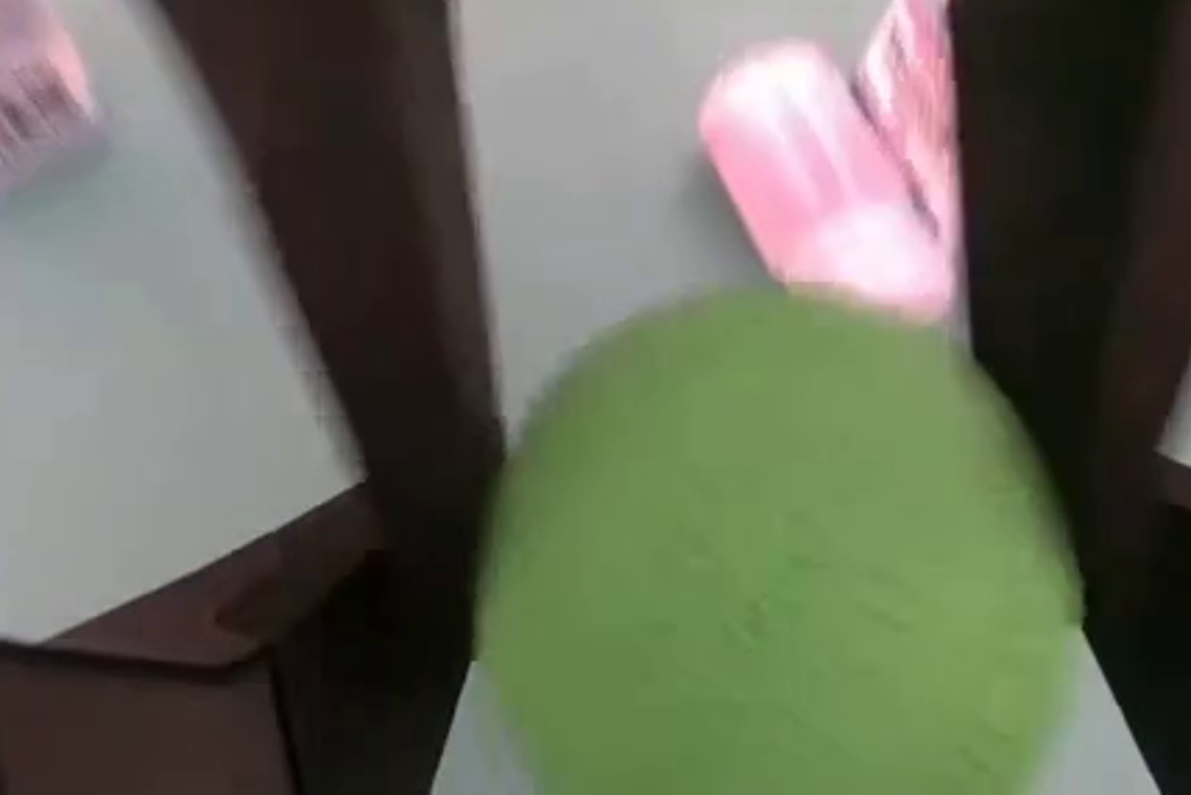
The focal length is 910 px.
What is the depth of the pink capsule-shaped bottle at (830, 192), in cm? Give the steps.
Actual size ≈ 3.3 cm
Edges: (751, 236), (893, 159)
Size in the image = √((893 − 751)² + (236 − 159)²) = 162 px
Depth = focal length × actual size / size in the image = 910 × 3.3 / 162 = 18.5 cm
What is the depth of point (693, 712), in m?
0.069
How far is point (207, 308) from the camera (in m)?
0.174
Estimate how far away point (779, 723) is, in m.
0.068
